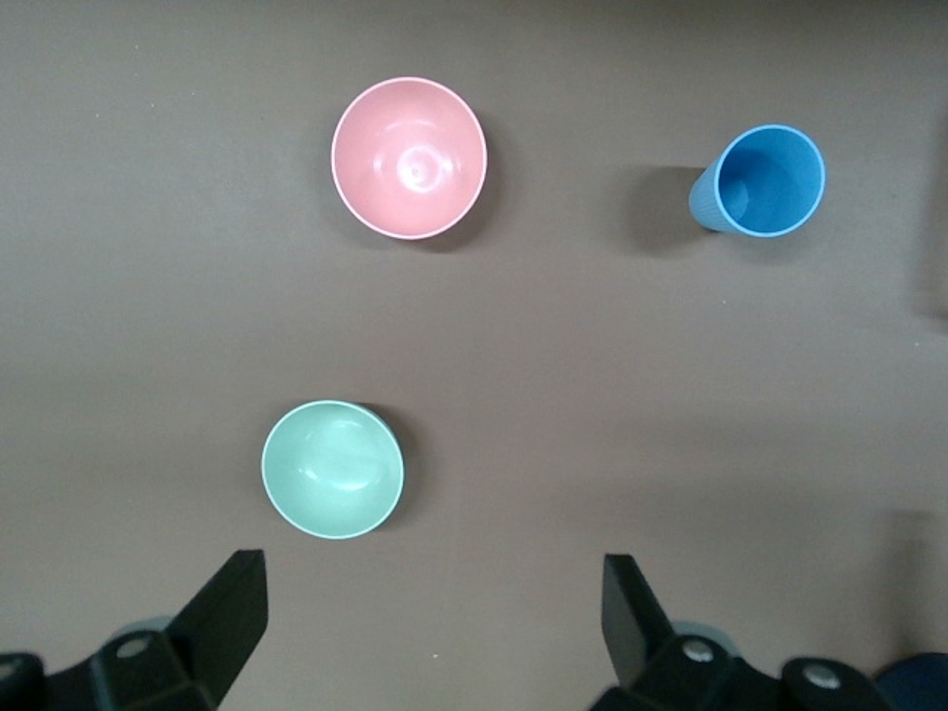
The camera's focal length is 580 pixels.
How far in front of the end effector tip, along its axis, is the green bowl seen at <334, 467>? [cm] A rough figure will do. Return JSON.

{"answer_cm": 42}

Please report the left/right offset of the green bowl seen at <334, 467> from the gripper. [cm] A rough figure will do. Return JSON. Positive means right.

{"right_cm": -13}

